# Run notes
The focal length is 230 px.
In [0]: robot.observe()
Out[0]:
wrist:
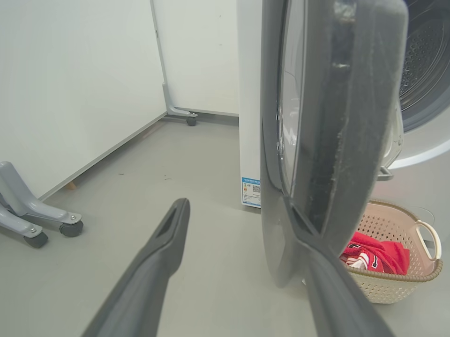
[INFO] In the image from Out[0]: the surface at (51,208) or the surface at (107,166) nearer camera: surface at (51,208)
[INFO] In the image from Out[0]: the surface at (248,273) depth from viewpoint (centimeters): 55
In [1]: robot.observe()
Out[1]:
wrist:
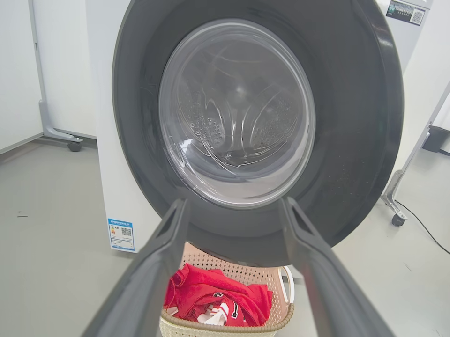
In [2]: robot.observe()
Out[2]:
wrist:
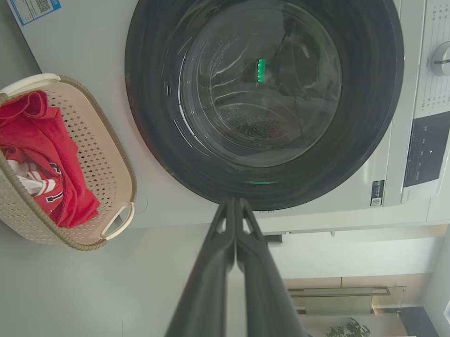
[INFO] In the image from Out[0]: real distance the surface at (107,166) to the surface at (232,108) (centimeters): 67
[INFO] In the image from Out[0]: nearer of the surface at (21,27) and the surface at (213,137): surface at (21,27)
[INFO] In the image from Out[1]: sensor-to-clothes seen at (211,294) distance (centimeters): 48
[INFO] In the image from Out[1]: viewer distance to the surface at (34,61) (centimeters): 99
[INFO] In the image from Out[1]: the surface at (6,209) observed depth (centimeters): 70
